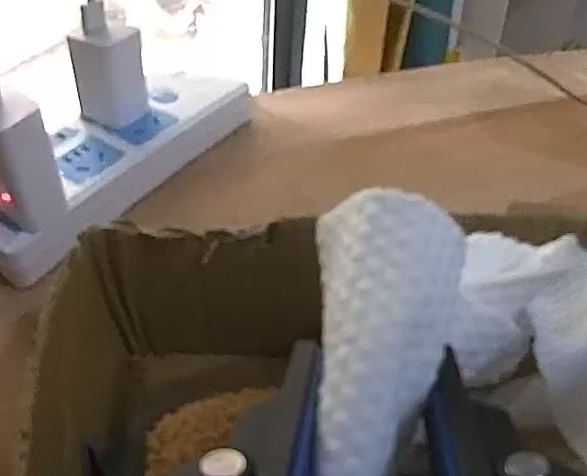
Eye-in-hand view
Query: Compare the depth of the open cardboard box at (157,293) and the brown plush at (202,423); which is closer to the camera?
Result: the brown plush
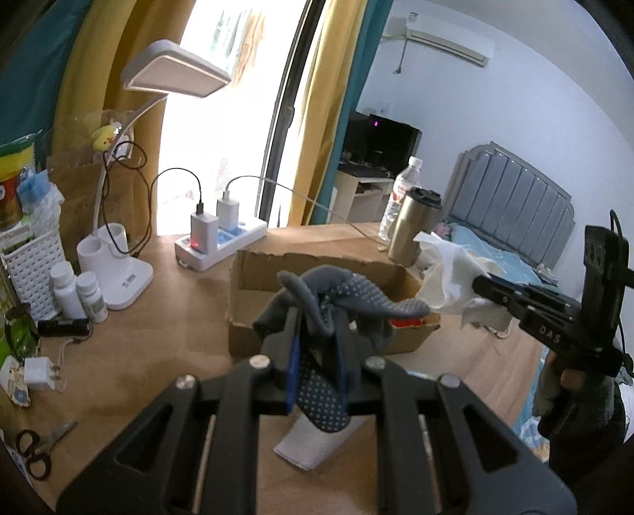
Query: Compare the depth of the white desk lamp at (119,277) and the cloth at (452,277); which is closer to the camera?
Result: the cloth
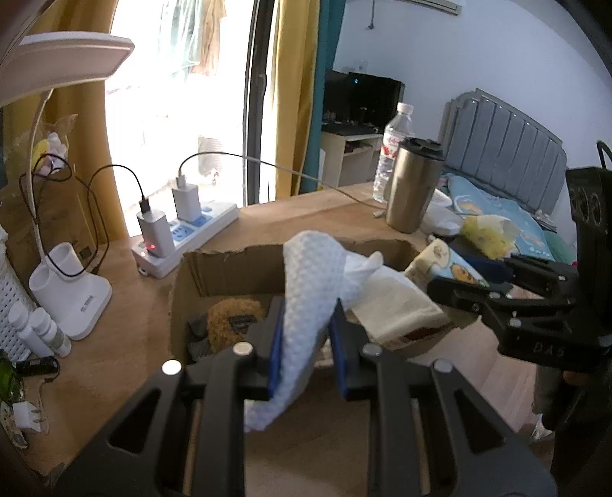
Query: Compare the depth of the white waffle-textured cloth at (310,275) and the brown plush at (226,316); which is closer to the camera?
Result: the white waffle-textured cloth
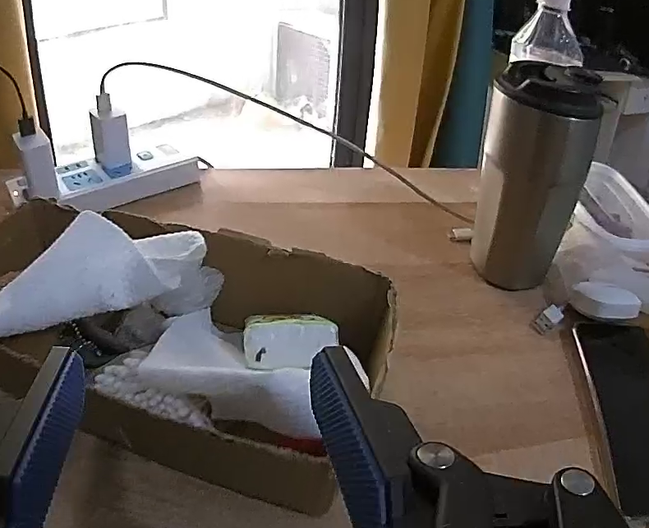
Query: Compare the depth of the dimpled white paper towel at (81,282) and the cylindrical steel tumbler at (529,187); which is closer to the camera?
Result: the dimpled white paper towel
